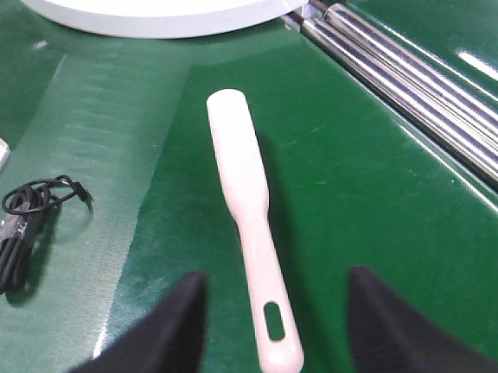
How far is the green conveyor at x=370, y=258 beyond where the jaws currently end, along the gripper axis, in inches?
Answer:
Approximately 9.0 in.
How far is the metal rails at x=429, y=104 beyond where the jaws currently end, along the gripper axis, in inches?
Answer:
Approximately 15.1 in.
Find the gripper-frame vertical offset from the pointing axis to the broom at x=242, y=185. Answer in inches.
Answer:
Down: 2.0 in.
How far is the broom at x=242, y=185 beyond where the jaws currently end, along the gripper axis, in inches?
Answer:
Approximately 9.1 in.
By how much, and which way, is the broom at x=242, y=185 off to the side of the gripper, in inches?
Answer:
Left: 0.9 in.
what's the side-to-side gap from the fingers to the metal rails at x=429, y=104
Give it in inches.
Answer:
Right: 7.0 in.
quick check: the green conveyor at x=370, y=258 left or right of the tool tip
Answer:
Right.
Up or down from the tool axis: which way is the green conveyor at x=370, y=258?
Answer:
Down.
